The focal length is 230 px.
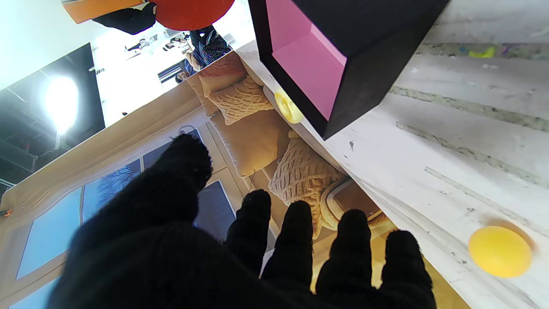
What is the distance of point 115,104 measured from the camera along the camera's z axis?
3846mm

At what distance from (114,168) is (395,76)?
93.6cm

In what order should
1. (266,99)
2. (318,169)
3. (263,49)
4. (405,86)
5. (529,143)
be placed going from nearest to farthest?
1. (529,143)
2. (405,86)
3. (263,49)
4. (318,169)
5. (266,99)

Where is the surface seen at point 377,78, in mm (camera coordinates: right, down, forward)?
(77, -58, 172)

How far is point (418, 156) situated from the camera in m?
0.246

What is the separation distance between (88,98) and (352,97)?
491.7 cm

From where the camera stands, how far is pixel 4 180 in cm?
262.5

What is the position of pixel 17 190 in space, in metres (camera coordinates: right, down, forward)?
(-0.992, 0.129, 0.891)

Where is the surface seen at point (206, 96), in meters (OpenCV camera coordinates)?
(-0.266, -0.243, 0.936)

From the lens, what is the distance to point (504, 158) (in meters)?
0.163

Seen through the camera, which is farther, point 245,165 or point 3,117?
point 3,117

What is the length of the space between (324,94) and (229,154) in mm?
517

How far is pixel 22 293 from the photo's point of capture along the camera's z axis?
0.631 metres

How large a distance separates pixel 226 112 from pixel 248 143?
7.48 inches

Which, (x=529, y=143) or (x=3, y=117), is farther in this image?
(x=3, y=117)

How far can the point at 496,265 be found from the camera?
18.7 cm

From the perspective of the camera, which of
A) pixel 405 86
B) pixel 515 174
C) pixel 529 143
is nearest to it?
pixel 529 143

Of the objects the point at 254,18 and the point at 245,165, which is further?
the point at 245,165

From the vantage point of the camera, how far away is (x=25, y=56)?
911mm

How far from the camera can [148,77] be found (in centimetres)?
392.3

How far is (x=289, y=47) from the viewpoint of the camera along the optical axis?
0.274 metres

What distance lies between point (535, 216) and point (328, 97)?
189 millimetres

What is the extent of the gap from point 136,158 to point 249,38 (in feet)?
1.926
